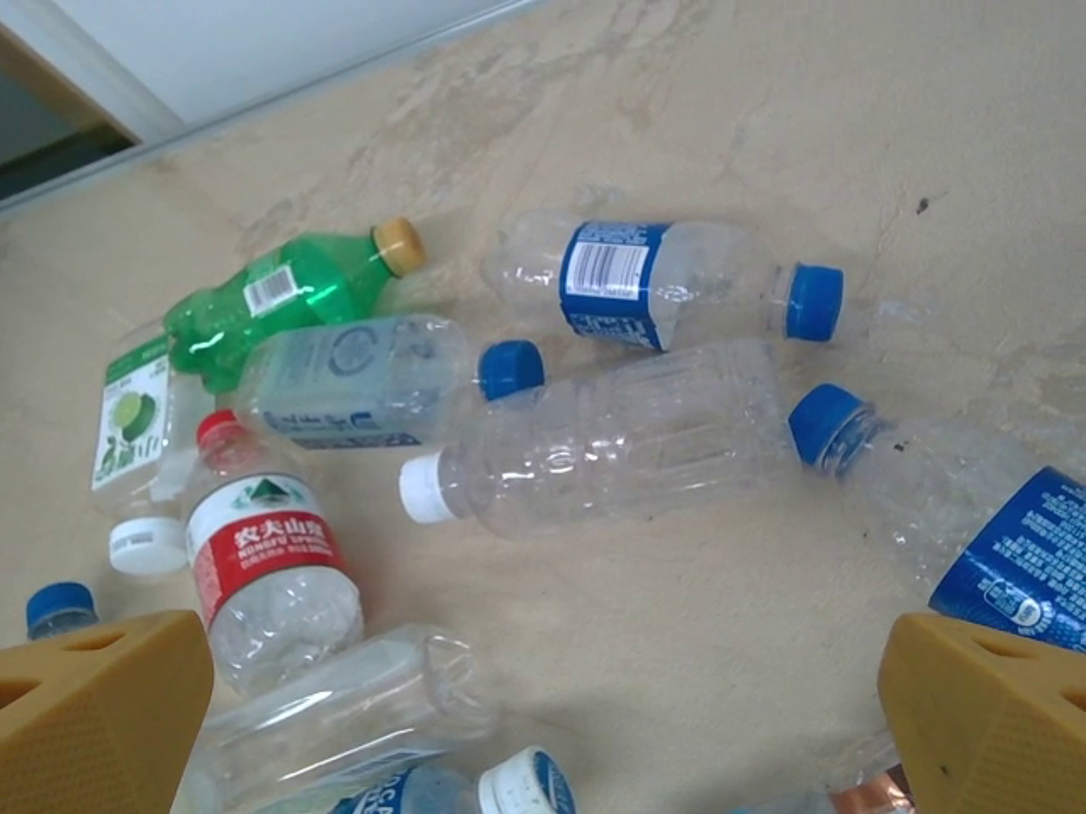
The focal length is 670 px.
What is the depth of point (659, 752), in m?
0.249
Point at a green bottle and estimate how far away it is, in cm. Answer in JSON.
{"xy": [323, 278], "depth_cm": 36.5}
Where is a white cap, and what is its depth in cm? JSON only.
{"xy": [148, 543], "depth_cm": 35.6}
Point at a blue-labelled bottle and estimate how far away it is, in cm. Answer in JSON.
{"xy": [978, 521], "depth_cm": 19.2}
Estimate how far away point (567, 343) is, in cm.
34.1
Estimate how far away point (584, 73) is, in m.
0.428
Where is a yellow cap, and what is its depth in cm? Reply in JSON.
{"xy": [397, 241], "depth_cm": 36.6}
